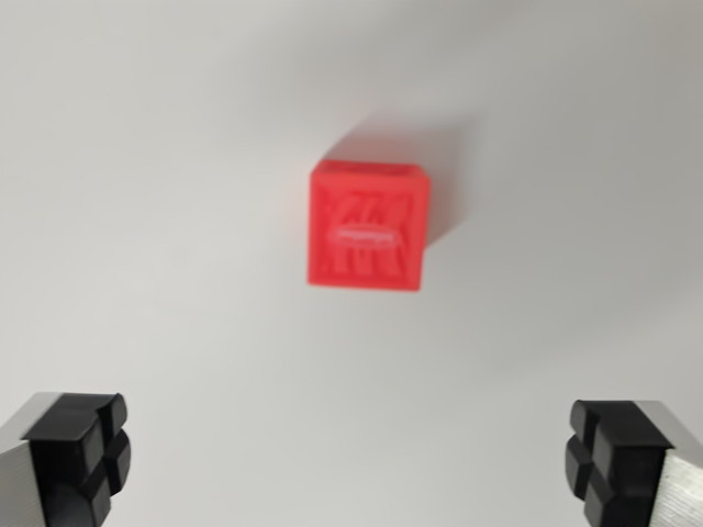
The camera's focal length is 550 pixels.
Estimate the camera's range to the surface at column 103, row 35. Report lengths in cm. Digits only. 27.4
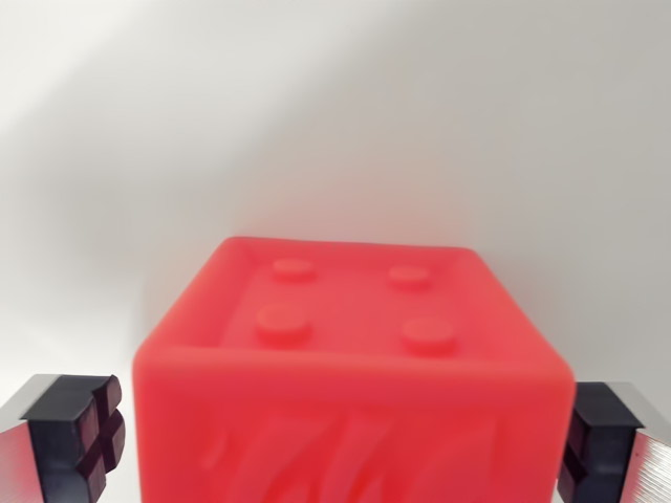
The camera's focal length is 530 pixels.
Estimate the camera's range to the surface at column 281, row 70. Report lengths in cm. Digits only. 9.9
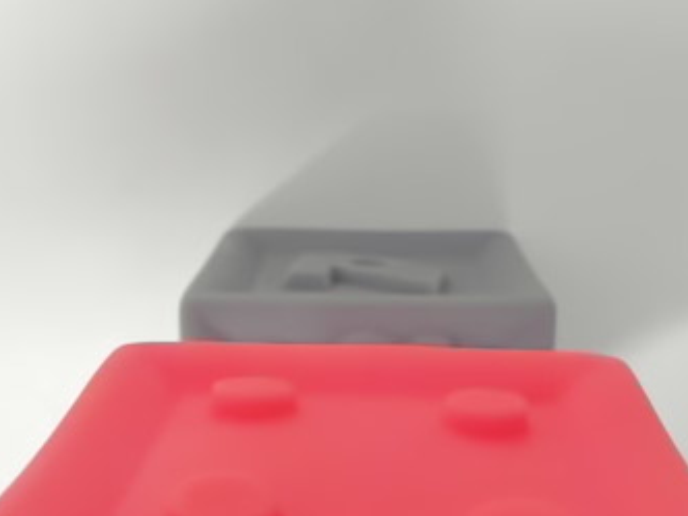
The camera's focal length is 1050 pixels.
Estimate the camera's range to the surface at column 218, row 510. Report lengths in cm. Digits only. 7.0
